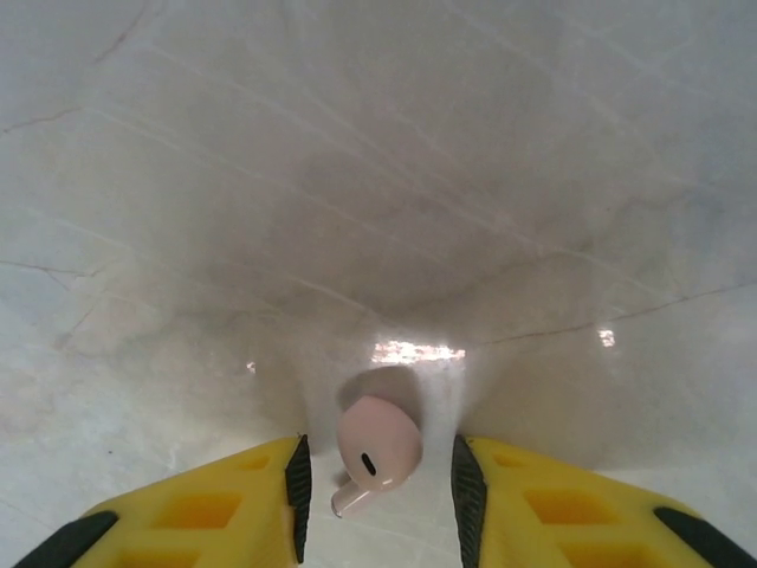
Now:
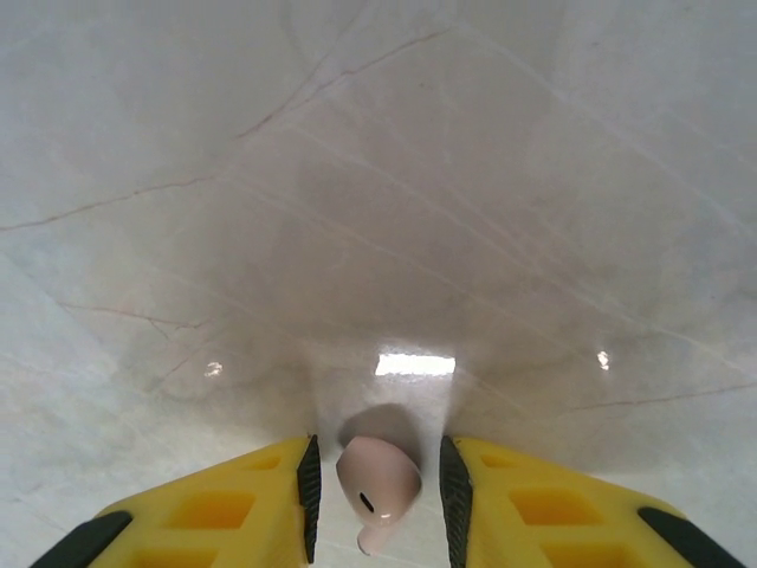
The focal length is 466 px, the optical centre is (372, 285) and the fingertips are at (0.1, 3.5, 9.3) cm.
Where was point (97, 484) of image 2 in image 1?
[28, 452]
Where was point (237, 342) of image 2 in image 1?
[135, 289]
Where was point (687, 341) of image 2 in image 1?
[589, 260]
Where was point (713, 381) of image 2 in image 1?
[622, 305]
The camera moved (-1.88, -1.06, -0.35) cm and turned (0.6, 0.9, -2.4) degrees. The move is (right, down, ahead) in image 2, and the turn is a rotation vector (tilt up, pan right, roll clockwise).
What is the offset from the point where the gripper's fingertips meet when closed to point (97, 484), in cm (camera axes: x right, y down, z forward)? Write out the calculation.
Match in image 1: (28, 452)
Lens distortion: small
With the camera's turn undone = (28, 452) rotated by (-0.6, -0.9, 2.4) degrees = (8, 445)
Disparity in x = 8 - 97 = -89 px
Pixels from centre = 8 - 372 = -364 px
Depth = (focal length * move right - pixels from centre * move ahead) / disparity = (466 * (-1.88) - (-364) * (-0.35)) / (-89) = (-876.08 - 127.4) / (-89) = -1003.48 / (-89) = 11.3 cm
Right of the camera = (x - centre x) * depth / focal length = (97 - 372) * 11.3 / 466 = -6.7 cm
Down from the camera = (y - centre y) * depth / focal length = (484 - 285) * 11.3 / 466 = 4.8 cm
Offset = (right, down, depth) - fingertips = (-6.7, 4.8, 11.3) - (0.1, 3.5, 9.3) = (-6.8, 1.3, 2.0) cm
Would closing now pinch that exact spot? no
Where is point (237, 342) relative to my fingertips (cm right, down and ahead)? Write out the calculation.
Match in image 1: (135, 289)
Lens distortion: small
With the camera's turn undone = (135, 289) rotated by (-0.6, -0.9, 2.4) degrees = (126, 284)
Disparity in x = 126 - 237 = -111 px
Pixels from centre = 126 - 372 = -246 px
Depth = (focal length * move right - pixels from centre * move ahead) / disparity = (466 * (-1.88) - (-246) * (-0.35)) / (-111) = (-876.08 - 86.1) / (-111) = -962.18 / (-111) = 8.7 cm
Right of the camera = (x - centre x) * depth / focal length = (237 - 372) * 8.7 / 466 = -2.5 cm
Down from the camera = (y - centre y) * depth / focal length = (342 - 285) * 8.7 / 466 = 1.1 cm
Offset = (right, down, depth) - fingertips = (-2.5, 1.1, 8.7) - (0.1, 3.5, 9.3) = (-2.6, -2.4, -0.6) cm
Would closing now pinch that exact spot? no
